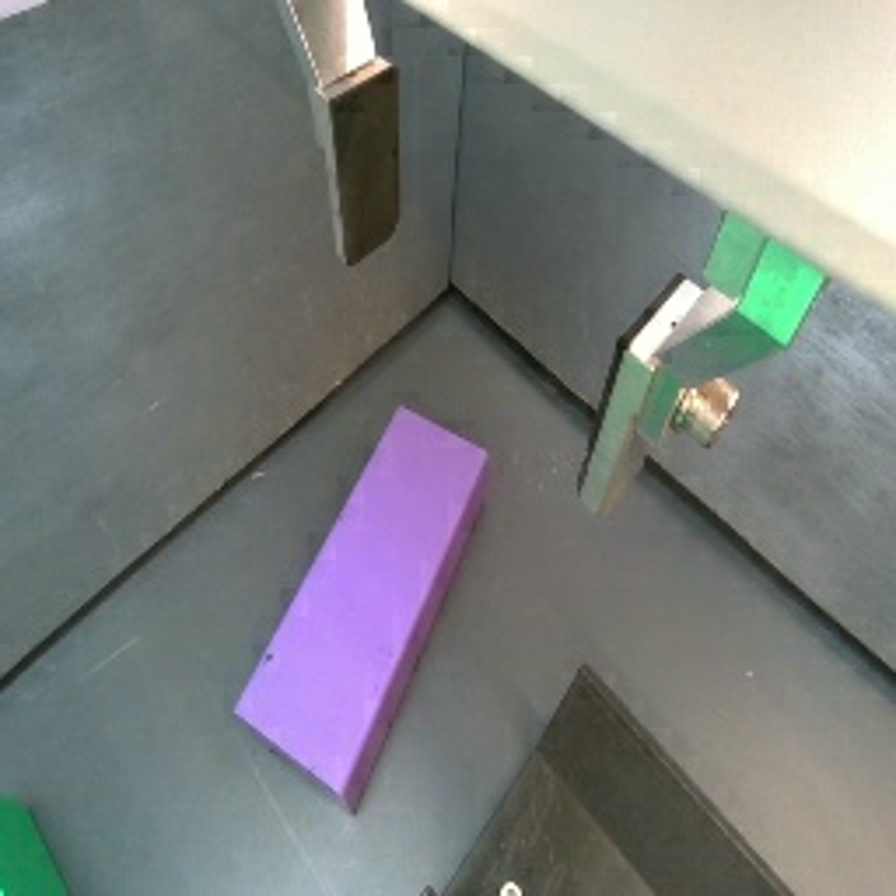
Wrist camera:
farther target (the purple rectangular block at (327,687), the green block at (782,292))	The purple rectangular block.
